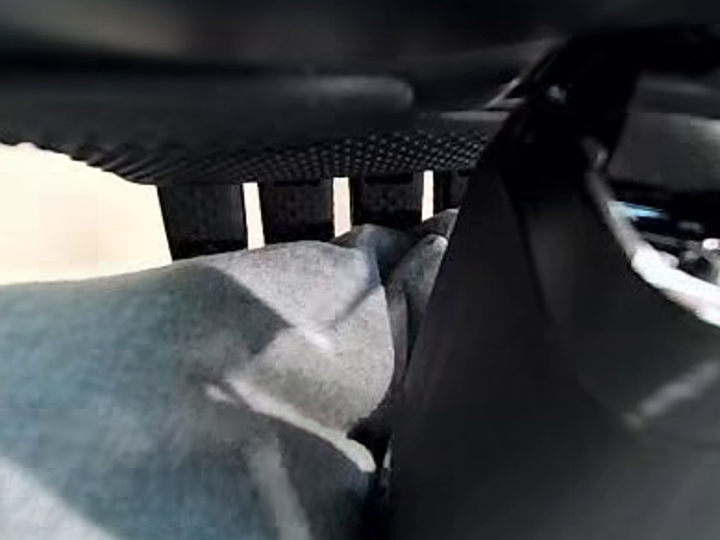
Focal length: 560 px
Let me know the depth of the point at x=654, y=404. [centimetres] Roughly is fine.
5 centimetres

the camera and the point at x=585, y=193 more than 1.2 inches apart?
yep

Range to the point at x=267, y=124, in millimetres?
72 millimetres

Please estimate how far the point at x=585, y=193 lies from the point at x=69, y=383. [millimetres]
68 millimetres

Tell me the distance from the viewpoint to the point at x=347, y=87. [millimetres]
64 millimetres

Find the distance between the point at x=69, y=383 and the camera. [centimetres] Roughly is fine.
8 centimetres

